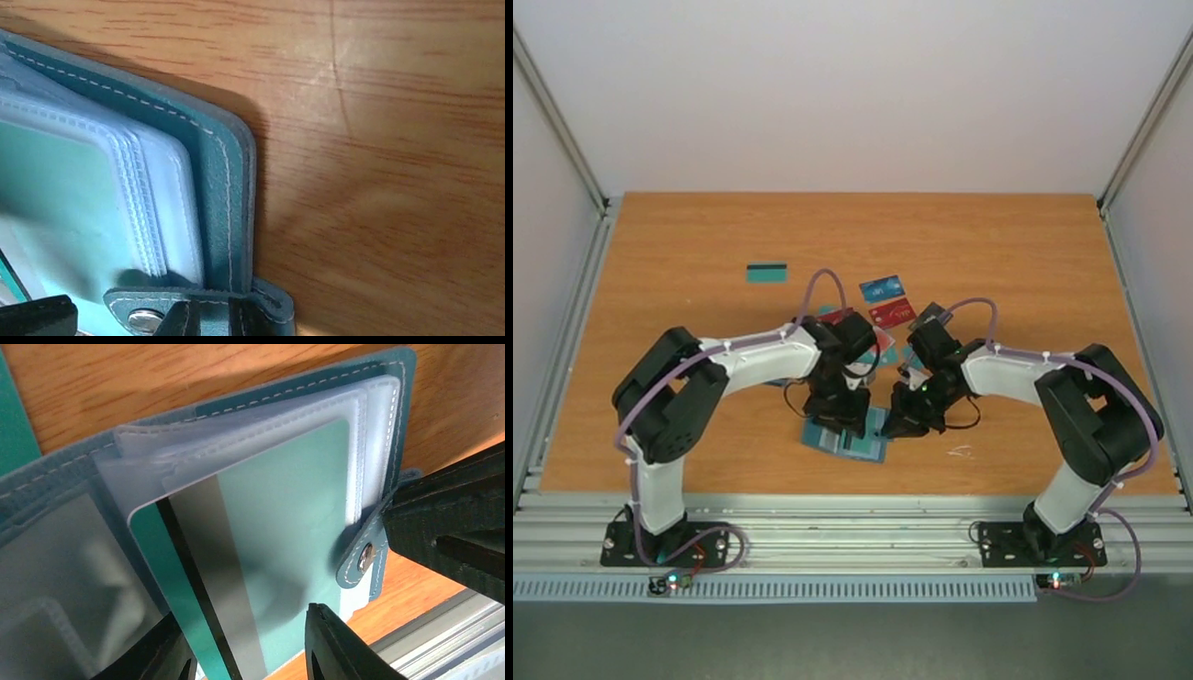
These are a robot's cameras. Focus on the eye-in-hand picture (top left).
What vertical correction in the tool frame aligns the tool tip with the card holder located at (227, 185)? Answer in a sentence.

In the gripper's frame, the card holder located at (227, 185) sits relative to its pointing line, up or down, at 1.5 inches up.

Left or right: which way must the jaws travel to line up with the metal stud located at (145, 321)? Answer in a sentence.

For alignment with the metal stud located at (145, 321), the direction of travel is left.

